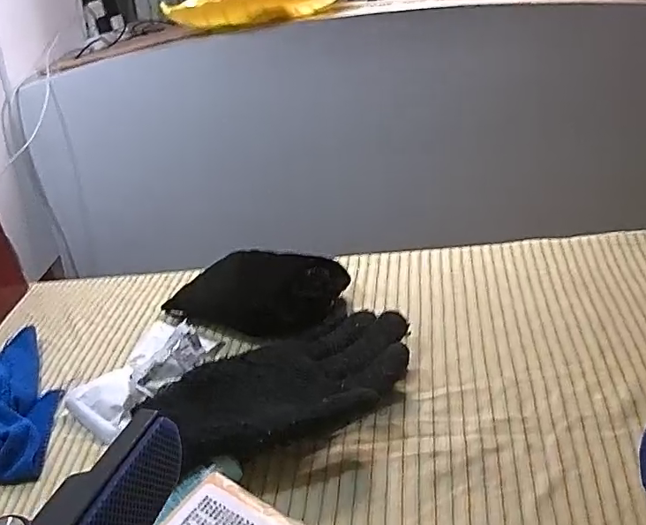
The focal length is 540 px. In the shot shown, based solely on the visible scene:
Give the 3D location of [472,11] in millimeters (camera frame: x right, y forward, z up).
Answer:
(195, 668, 346)

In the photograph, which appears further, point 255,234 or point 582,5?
point 255,234

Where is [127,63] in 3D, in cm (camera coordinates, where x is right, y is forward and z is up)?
(-30.6, 75.5, 29.8)

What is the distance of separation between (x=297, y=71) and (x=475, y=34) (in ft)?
0.833

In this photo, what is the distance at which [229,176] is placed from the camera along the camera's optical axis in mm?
834

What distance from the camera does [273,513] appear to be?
9.40 inches

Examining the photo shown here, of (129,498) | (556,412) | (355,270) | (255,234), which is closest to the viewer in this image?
(129,498)

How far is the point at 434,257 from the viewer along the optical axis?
488 millimetres

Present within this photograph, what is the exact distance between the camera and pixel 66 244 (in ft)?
3.079

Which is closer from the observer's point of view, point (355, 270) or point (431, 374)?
point (431, 374)

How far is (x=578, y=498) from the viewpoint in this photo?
0.253 meters

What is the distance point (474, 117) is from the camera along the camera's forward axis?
748 mm

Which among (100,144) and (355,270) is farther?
(100,144)

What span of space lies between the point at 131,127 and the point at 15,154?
23.0 cm

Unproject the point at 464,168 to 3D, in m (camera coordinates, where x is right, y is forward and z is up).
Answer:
(0.210, 0.788, 0.142)

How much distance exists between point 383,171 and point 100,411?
22.13 inches

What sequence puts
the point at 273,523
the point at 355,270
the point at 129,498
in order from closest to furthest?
the point at 129,498 → the point at 273,523 → the point at 355,270

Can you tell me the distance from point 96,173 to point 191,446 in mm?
688

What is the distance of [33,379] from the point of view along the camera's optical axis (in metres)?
0.416

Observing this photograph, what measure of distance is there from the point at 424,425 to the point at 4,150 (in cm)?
81.5

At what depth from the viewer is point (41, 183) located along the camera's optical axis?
877 millimetres

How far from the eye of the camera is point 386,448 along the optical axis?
1.031 feet

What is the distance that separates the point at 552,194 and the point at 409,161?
23.3cm
